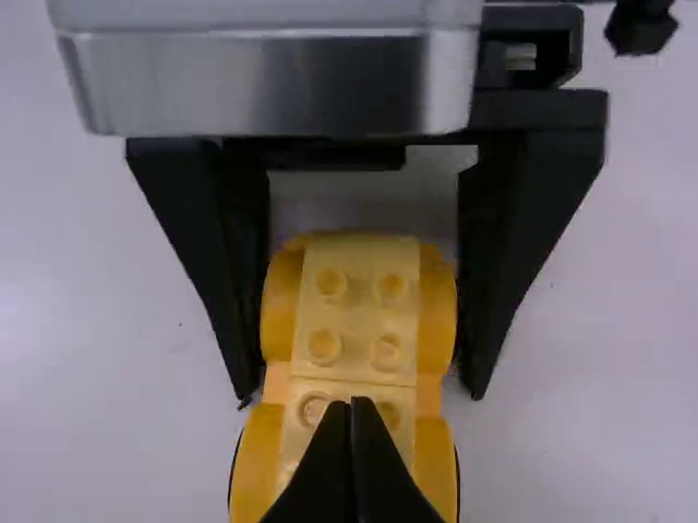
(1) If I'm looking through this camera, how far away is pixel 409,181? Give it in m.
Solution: About 0.171 m.
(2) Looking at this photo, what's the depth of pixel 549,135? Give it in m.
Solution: About 0.097 m.
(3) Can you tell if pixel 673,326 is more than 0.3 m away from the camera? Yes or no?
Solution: No.
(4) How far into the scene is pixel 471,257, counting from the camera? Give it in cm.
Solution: About 13.5 cm.
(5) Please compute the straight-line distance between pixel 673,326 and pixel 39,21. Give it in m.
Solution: About 0.304 m.
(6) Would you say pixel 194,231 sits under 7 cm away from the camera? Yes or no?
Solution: No.
